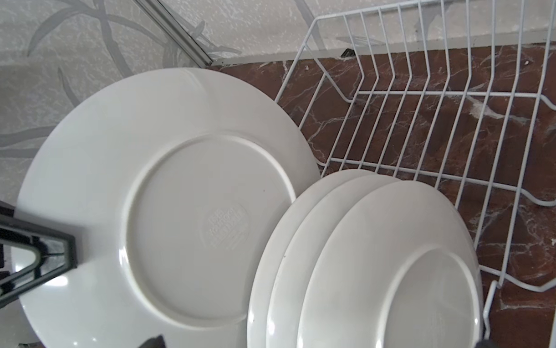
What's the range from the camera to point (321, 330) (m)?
Looks like 0.176m.
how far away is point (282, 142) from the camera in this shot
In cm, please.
23.4cm or so.
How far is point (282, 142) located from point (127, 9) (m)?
Estimated: 0.704m.
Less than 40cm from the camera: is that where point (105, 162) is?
yes
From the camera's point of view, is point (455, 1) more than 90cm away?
no
